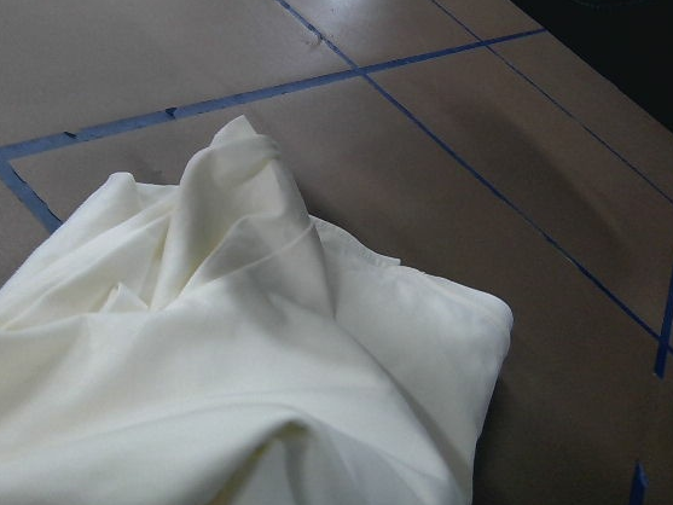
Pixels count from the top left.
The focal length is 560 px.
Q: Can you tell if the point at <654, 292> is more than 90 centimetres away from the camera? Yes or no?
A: No
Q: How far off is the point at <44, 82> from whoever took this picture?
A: 34.7 centimetres
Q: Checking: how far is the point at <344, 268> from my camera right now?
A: 34.1 centimetres
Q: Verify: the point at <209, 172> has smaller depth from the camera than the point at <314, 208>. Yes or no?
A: Yes
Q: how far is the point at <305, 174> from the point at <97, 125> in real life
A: 14.7 centimetres
